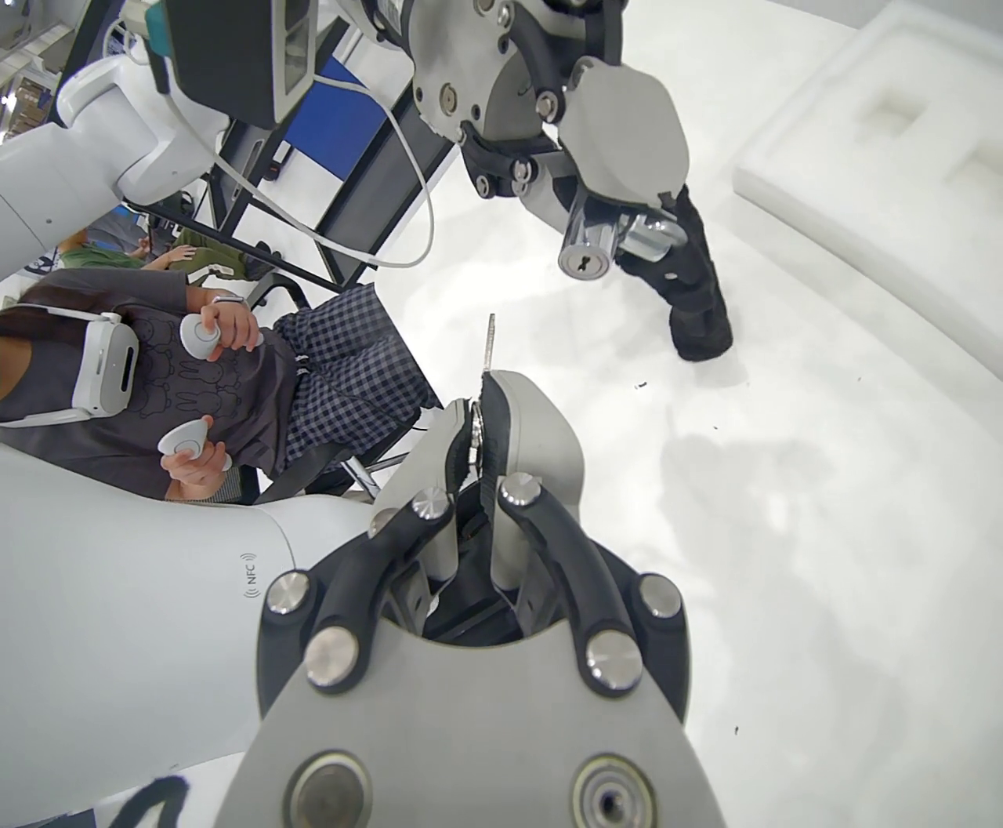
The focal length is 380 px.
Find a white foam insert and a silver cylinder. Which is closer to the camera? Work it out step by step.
White foam insert: at (855, 165), depth ≈ 26.9 cm
Silver cylinder: at (590, 237), depth ≈ 12.3 cm
Comparison: 12.3 < 26.9
Closer to the camera: silver cylinder
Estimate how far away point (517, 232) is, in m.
0.503
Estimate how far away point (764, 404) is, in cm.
31.2
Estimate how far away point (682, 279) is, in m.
0.155
